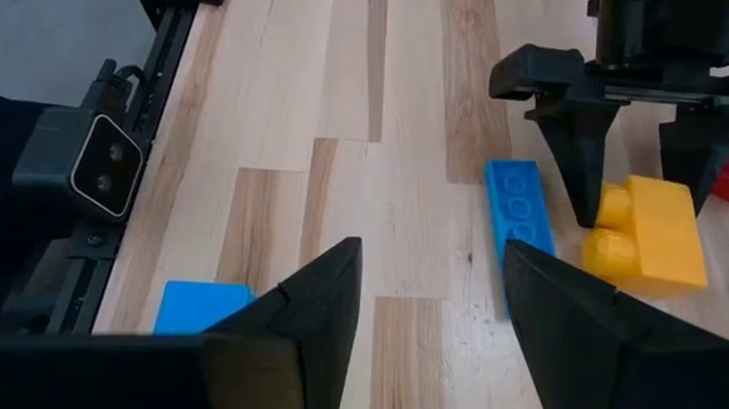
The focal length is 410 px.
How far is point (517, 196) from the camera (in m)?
0.253
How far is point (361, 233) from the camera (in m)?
0.243
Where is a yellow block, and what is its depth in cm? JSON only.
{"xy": [641, 251], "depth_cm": 22.4}
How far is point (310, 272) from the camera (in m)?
0.082
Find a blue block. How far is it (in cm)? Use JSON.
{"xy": [518, 216], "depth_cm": 24.7}
